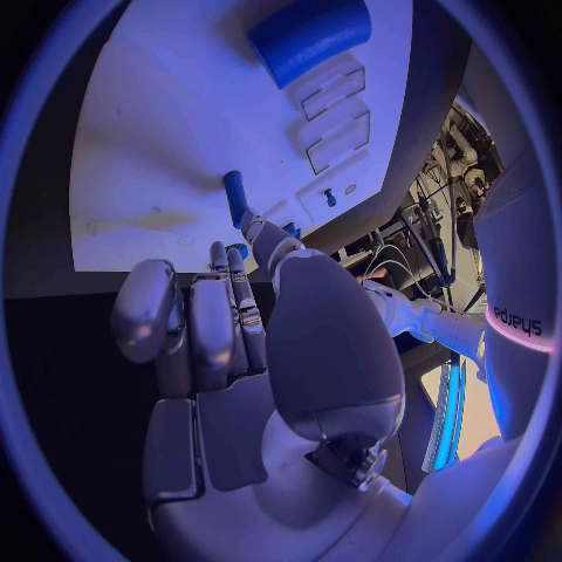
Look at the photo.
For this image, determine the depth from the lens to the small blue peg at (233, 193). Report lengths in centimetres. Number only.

11.8

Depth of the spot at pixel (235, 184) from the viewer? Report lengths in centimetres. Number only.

12.0

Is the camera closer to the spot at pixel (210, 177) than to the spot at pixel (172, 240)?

Yes

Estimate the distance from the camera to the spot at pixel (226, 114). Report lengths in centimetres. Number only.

8.4

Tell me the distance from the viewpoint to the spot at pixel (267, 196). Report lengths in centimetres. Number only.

18.8

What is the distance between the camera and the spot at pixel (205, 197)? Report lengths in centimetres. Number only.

13.7

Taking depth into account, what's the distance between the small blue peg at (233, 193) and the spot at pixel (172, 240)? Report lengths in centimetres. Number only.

11.6

